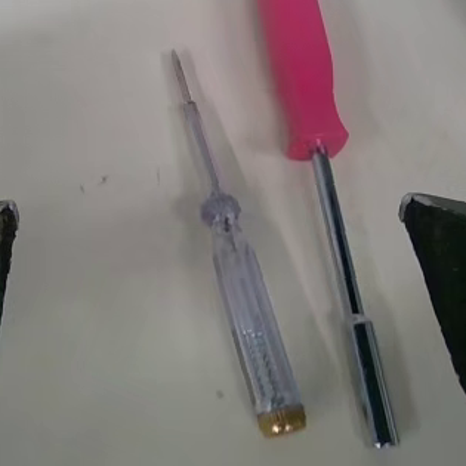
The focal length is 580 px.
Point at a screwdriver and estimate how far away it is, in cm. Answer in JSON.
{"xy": [267, 370], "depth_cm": 16.1}
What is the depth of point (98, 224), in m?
0.178
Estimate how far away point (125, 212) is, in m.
0.180
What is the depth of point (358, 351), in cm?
16.1
